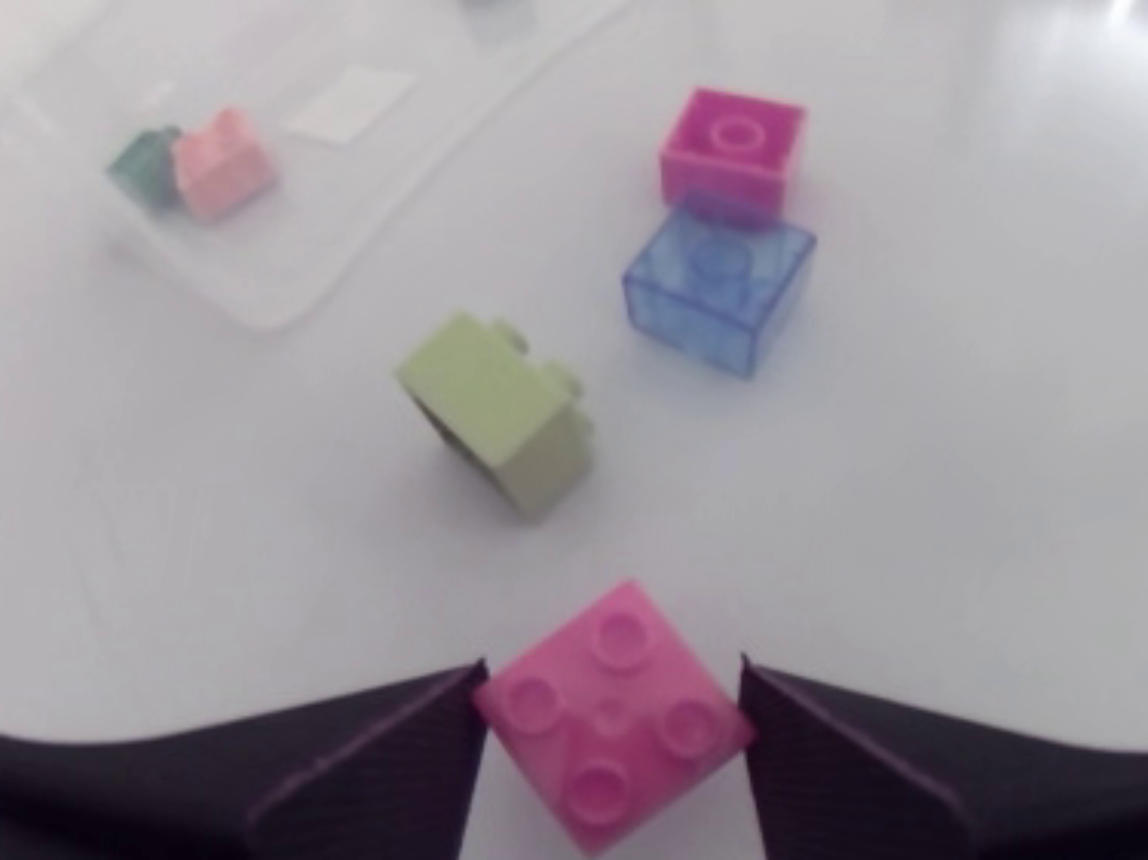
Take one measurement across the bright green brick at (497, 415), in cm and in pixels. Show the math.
Physical span: about 2.2 cm
Edge pixels: (462, 451), (548, 364)
Apparent span = sqrt((548 - 462)^2 + (451 - 364)^2) = 122 px
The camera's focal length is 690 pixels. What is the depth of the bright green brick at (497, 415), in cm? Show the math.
Depth = focal length * physical span / apparent span = 690 * 2.2 / 122 = 12.4 cm
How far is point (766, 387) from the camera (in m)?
0.15
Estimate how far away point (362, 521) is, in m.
0.15
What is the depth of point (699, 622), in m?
0.13
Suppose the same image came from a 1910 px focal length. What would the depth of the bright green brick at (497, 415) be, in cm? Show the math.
Depth = focal length * physical span / apparent span = 1910 * 2.2 / 122 = 34.4 cm
